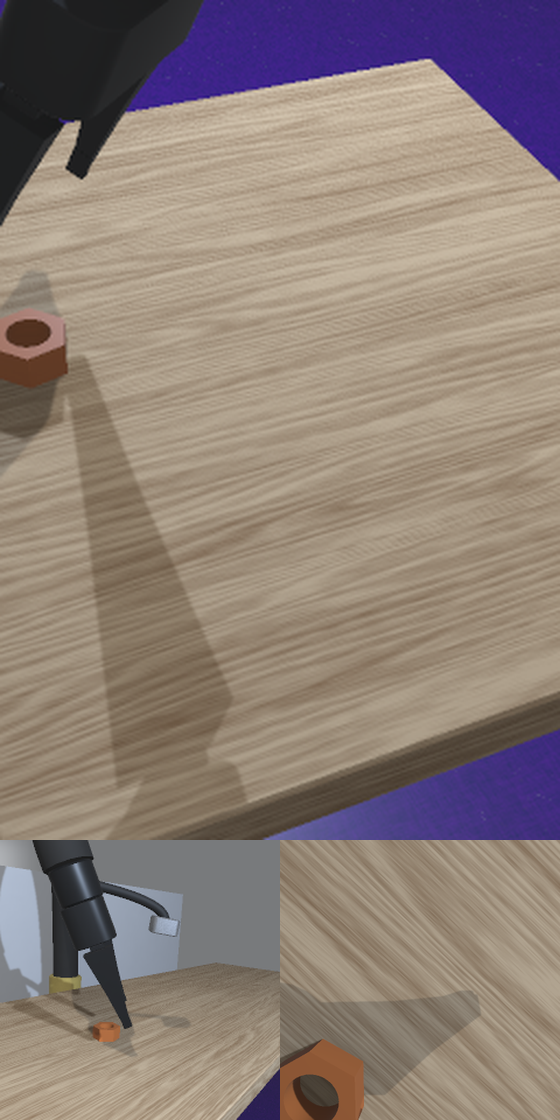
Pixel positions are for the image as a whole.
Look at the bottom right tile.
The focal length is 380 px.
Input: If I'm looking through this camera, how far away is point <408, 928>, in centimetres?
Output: 17.4 centimetres.
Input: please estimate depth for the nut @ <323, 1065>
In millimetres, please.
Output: 162 millimetres.
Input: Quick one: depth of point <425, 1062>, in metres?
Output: 0.182 metres.
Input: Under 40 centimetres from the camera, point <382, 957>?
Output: Yes.
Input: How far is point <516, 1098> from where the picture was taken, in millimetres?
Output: 182 millimetres.
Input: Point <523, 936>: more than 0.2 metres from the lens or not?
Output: No.
